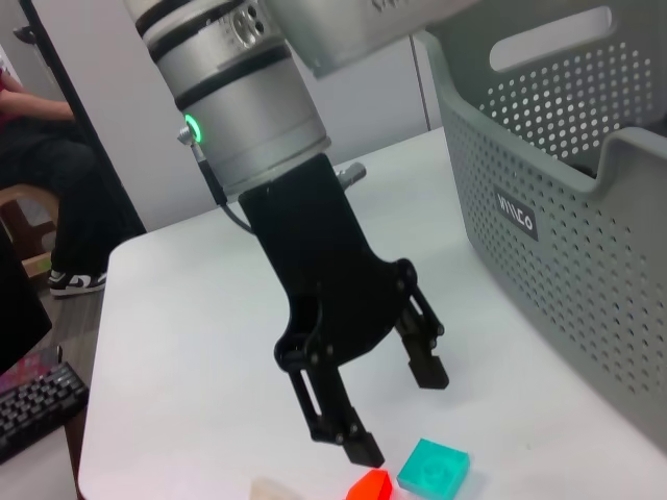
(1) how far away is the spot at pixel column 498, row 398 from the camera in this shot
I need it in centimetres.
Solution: Estimated at 40.4 centimetres.
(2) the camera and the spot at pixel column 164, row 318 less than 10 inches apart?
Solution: No
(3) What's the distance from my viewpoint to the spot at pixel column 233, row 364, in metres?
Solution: The camera is 0.507 metres from the spot at pixel column 233, row 364.
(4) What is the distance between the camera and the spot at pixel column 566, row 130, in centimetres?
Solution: 57.0 centimetres or so.
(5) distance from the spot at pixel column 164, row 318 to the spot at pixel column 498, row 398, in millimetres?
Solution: Approximately 326 millimetres.
